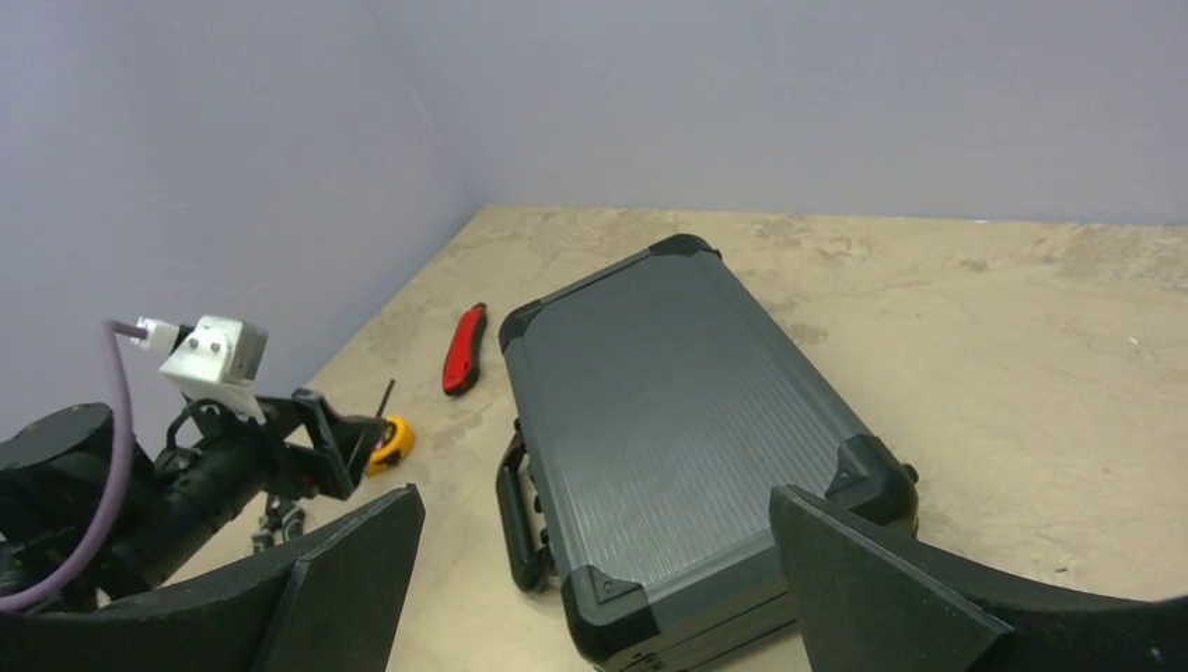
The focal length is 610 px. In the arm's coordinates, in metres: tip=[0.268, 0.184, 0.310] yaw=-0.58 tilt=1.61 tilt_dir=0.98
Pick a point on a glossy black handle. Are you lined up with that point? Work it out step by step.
Glossy black handle: at (526, 556)
Spot straight below the gripper: below the picture
Error right in the picture ≈ -0.155 m
Error up in the picture ≈ 0.164 m
Picture right, in the arm's axes = (cos(yaw), sin(yaw)) = (cos(-0.58), sin(-0.58)) = (0.836, -0.548)
Picture up, in the arm's axes = (-sin(yaw), cos(yaw)) = (0.548, 0.836)
Move = error right × picture right + error up × picture up = -0.155 × (0.836, -0.548) + 0.164 × (0.548, 0.836) = (-0.040, 0.222) m
Goal = tip + move = (0.268, 0.184) + (-0.040, 0.222) = (0.228, 0.406) m
Distance to move = √((-0.040)² + 0.222²) = 0.226 m
Lined up (within 0.02 m)? 0.226 ≥ 0.02, so no
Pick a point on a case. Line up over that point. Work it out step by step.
Case: at (682, 413)
Spot straight below the gripper: below the picture
Error right in the picture ≈ -0.006 m
Error up in the picture ≈ 0.198 m
Picture right, in the arm's axes = (cos(yaw), sin(yaw)) = (cos(-0.58), sin(-0.58)) = (0.836, -0.548)
Picture up, in the arm's axes = (-sin(yaw), cos(yaw)) = (0.548, 0.836)
Move = error right × picture right + error up × picture up = -0.006 × (0.836, -0.548) + 0.198 × (0.548, 0.836) = (0.103, 0.169) m
Goal = tip + move = (0.268, 0.184) + (0.103, 0.169) = (0.371, 0.353) m
Distance to move = √(0.103² + 0.169²) = 0.198 m
Lined up before the move (within 0.02 m)? 0.198 ≥ 0.02, so no
